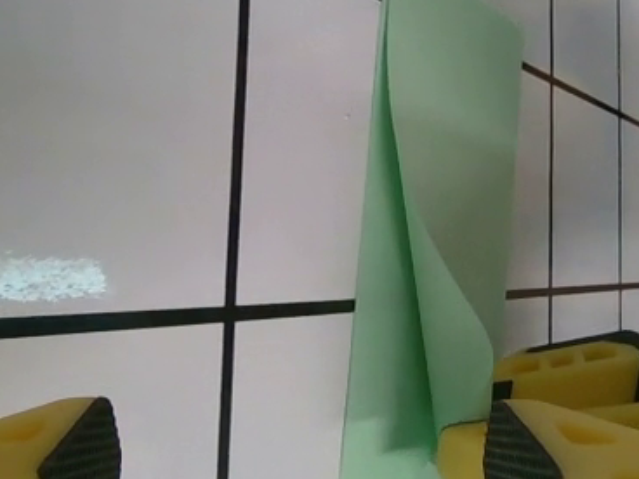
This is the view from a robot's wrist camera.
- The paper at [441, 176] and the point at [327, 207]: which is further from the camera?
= paper at [441, 176]
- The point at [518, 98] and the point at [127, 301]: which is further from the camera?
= point at [518, 98]
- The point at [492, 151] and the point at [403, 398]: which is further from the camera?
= point at [492, 151]
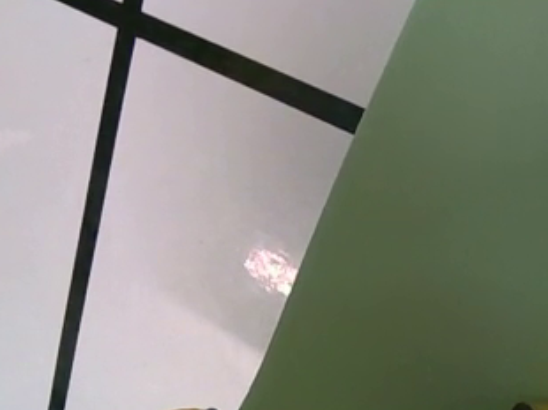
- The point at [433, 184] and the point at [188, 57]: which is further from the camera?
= point at [188, 57]
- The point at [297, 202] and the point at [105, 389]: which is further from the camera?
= point at [105, 389]
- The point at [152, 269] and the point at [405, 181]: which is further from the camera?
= point at [152, 269]
